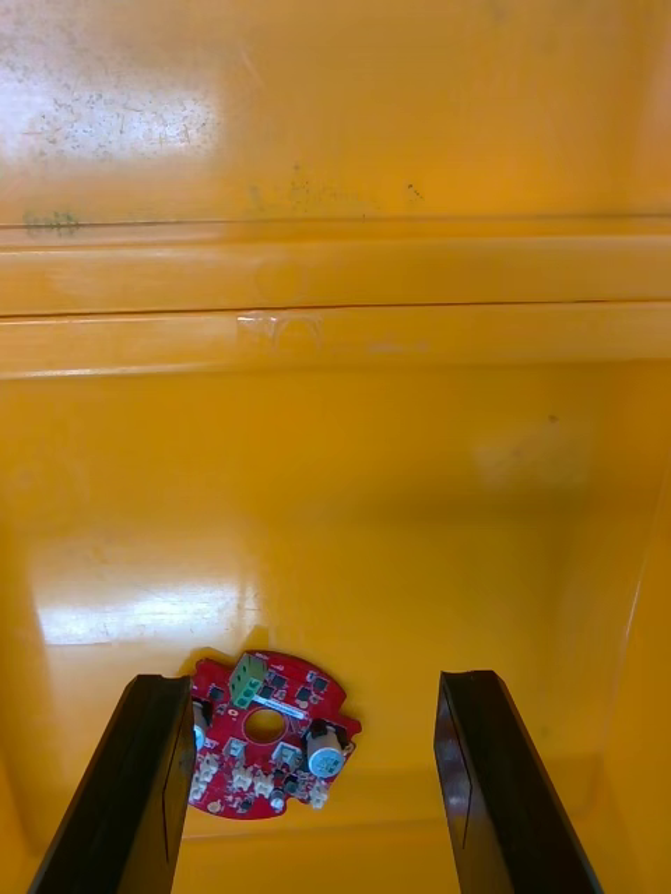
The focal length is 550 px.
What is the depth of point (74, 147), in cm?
17.2
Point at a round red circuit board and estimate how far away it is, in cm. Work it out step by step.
Position in the image: (267, 734)
Edges: (202, 734), (352, 736)
Size in the image = √((352 - 202)² + (736 - 734)²) = 150 px
Physical size ≈ 7.1 cm
Depth = focal length × physical size / size in the image = 550 × 7.1 / 150 = 26.0 cm
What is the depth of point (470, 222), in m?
0.186
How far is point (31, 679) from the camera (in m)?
0.247
